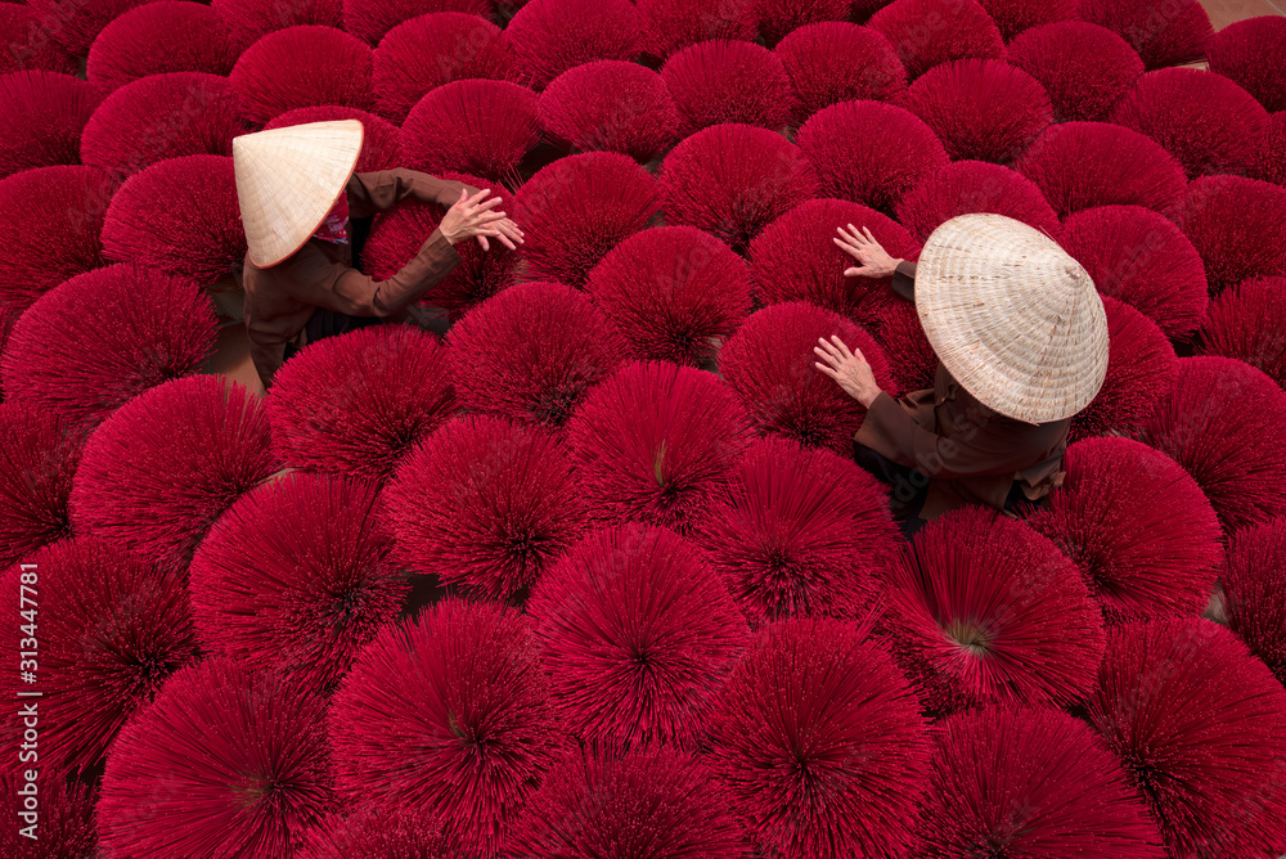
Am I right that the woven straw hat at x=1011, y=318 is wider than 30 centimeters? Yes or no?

yes

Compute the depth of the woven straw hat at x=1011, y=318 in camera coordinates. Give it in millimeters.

Close to 1358 millimeters.

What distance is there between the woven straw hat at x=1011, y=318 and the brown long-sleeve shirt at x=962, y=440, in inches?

Looks like 10 inches.

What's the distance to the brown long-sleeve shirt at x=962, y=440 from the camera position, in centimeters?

I'd say 149 centimeters.

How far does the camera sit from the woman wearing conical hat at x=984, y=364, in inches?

I'd say 54 inches.

